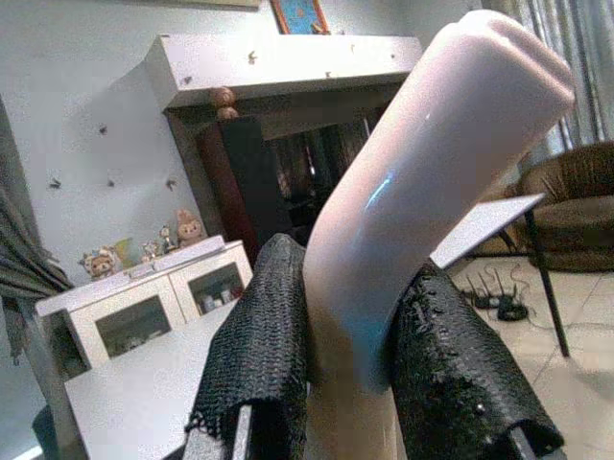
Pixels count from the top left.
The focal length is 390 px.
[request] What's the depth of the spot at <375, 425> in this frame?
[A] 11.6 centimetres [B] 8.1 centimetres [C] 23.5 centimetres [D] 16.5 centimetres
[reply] [B] 8.1 centimetres
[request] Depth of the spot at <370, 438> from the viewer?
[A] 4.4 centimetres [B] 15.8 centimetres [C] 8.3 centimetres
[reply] [C] 8.3 centimetres
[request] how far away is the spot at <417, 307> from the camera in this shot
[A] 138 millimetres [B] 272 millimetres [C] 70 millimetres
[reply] [C] 70 millimetres
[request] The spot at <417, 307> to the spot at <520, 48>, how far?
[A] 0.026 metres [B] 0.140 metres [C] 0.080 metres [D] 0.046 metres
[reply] [D] 0.046 metres
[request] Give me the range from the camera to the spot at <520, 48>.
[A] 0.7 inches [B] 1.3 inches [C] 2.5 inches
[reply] [C] 2.5 inches
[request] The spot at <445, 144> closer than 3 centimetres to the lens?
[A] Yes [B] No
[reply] [B] No
